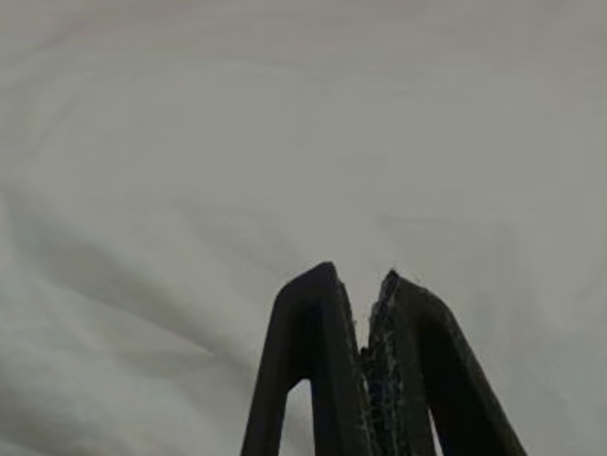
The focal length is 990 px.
Let me know the depth of point column 300, row 117. Round it. Reply in plain English.
It's roughly 17 inches from the lens.
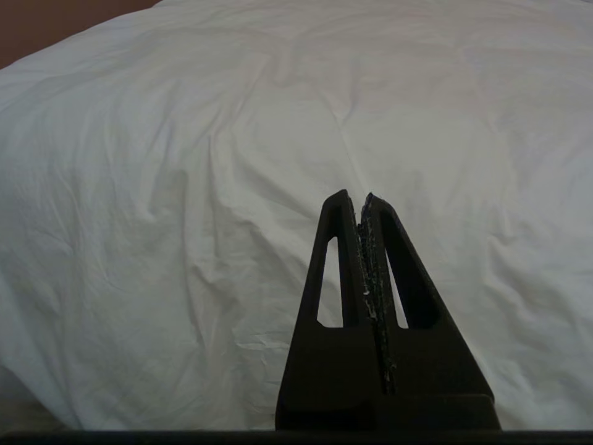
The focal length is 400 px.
Let me know the depth of point column 168, row 71. Round it. Reply in plain English.
It's roughly 22 inches from the lens.
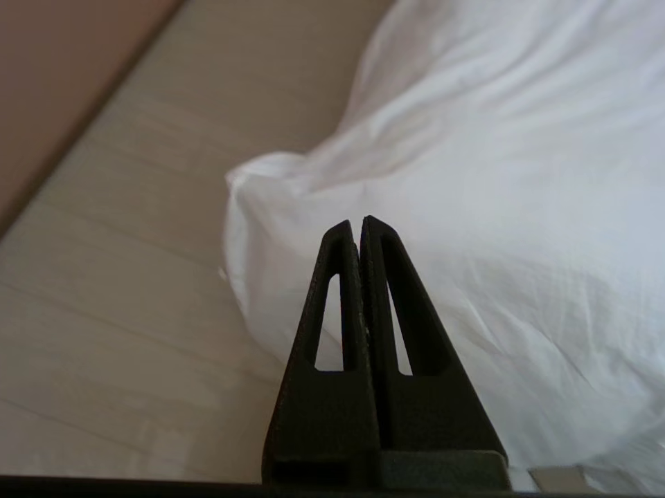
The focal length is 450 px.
Let me know the depth of point column 618, row 176. Round it. Reply in plain English.
It's roughly 21 inches from the lens.
